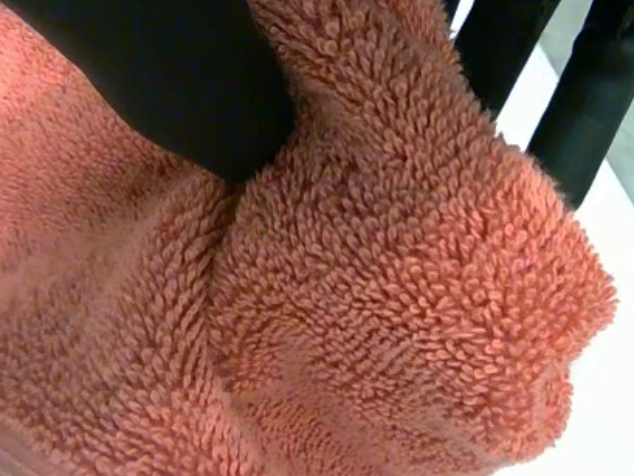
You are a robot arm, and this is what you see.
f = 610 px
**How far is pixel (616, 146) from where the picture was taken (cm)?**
61.1

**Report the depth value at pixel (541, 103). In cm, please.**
57.9

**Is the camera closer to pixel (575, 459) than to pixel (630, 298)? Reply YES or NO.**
YES

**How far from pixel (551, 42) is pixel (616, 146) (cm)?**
13.6

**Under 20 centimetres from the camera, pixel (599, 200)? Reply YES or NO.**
NO

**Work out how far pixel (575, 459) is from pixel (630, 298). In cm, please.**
19.7

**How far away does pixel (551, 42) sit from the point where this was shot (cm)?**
64.5

